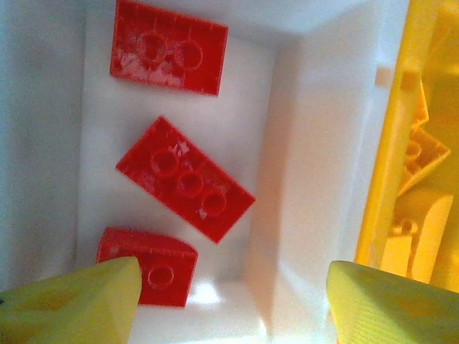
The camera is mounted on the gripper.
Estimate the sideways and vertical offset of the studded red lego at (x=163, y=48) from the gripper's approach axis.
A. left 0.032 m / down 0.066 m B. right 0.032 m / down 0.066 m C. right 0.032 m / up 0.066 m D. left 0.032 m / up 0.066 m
D

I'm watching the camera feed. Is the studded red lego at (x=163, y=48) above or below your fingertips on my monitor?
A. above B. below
A

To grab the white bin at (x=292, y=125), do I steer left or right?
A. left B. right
B

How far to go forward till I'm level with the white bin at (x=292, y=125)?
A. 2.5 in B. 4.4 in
A

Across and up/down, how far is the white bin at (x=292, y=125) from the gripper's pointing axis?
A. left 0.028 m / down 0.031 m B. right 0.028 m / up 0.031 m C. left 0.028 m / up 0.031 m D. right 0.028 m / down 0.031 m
B

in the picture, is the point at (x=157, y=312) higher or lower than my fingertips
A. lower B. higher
A

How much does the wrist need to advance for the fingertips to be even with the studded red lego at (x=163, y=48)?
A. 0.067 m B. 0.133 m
A

